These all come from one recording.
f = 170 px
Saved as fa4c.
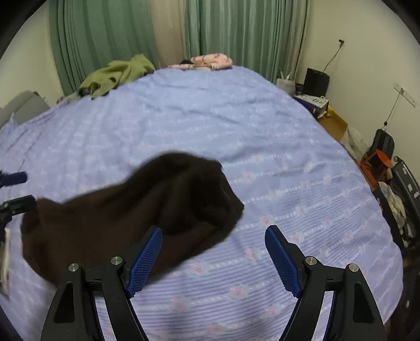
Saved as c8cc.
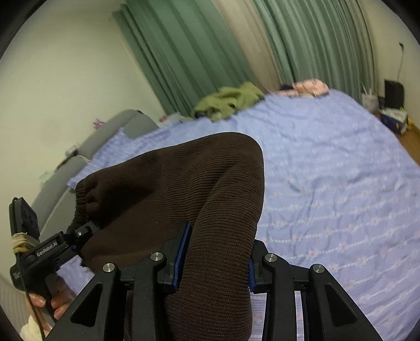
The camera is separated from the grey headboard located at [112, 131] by 129.1 cm.
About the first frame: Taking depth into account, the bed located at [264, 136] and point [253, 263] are 32.2 cm apart.
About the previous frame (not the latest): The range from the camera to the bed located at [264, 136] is 42.4 cm.
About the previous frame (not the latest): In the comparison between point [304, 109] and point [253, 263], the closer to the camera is point [253, 263].
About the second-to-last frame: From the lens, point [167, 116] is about 47.7 cm away.
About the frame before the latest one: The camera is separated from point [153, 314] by 15.7 cm.
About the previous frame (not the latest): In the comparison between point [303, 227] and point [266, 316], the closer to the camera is point [266, 316].
